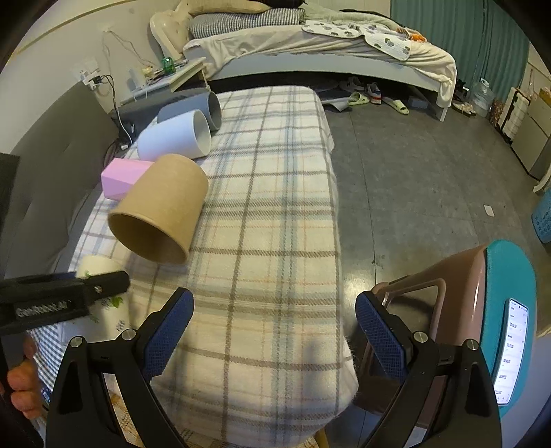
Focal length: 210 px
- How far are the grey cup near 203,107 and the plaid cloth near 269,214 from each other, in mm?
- approximately 205 mm
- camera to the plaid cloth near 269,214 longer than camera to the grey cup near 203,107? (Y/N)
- N
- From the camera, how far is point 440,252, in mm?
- approximately 665 mm
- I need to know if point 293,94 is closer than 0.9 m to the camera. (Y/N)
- Y
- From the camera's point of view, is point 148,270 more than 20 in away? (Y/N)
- N
